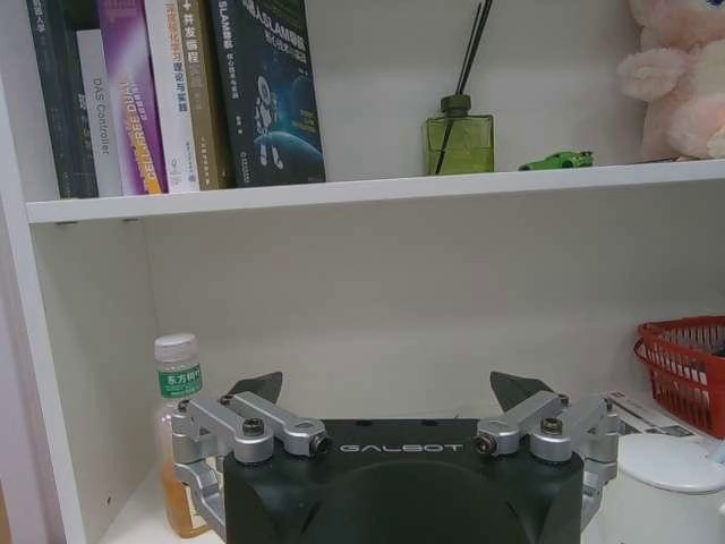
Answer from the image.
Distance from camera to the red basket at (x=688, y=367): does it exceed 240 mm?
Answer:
Yes
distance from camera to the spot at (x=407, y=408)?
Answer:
Depth: 69.3 cm.
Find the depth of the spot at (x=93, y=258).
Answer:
48.5 cm or so.
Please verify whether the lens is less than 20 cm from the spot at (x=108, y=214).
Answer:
No
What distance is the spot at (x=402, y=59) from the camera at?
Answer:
Roughly 61.3 cm.
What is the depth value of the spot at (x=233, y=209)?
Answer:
Depth: 38.0 cm.
